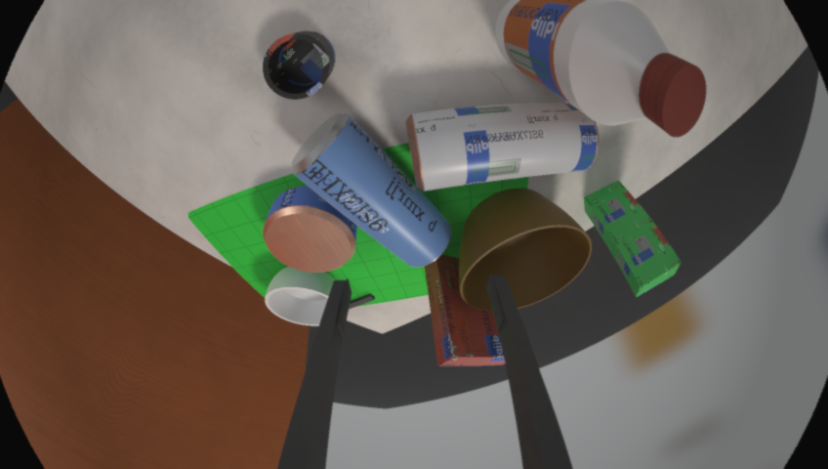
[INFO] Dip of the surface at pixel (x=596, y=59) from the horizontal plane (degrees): 54
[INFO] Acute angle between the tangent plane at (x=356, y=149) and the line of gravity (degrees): 34
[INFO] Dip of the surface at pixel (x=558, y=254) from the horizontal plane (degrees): 76
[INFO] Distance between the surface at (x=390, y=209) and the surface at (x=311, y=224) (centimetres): 6.9
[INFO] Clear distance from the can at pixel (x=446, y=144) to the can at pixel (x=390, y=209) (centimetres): 0.4
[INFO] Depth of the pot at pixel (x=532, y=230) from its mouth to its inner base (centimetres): 6.4
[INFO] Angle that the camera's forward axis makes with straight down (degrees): 47
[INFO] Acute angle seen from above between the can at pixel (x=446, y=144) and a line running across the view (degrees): 8
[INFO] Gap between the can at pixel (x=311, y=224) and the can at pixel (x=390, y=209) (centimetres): 0.9
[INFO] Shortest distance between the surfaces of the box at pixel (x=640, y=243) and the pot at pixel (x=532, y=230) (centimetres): 2.8
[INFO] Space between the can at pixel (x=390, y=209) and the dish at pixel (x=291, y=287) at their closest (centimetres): 9.9
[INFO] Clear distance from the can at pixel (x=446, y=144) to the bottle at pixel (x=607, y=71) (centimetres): 1.5
